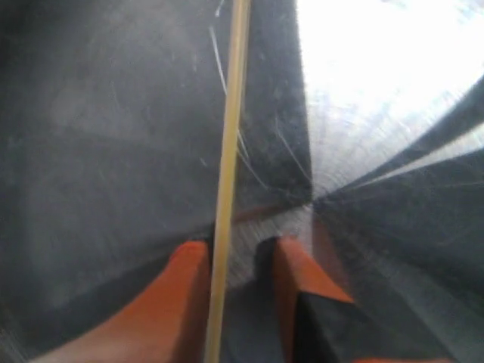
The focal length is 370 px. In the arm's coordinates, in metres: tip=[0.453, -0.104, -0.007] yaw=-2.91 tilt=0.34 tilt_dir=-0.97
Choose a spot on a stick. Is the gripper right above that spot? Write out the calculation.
Stick: pixel (231, 136)
Where the gripper would land: (249, 253)
Error right in the image ≈ -0.007 m
Error up in the image ≈ 0.041 m
Image right, in the arm's axes = (cos(yaw), sin(yaw)) = (cos(-2.91), sin(-2.91)) = (-0.973, -0.230)
Image up, in the arm's axes = (-sin(yaw), cos(yaw)) = (0.230, -0.973)
Move = error right * image right + error up * image up = -0.007 * (-0.973, -0.230) + 0.041 * (0.230, -0.973) = (0.016, -0.038) m
New position = tip + move = (0.453, -0.104) + (0.016, -0.038) = (0.469, -0.142) m
Length of the move = sqrt(0.016^2 + (-0.038)^2) = 0.041 m
Lined up (within 0.02 m)? 0.041 >= 0.02, so no
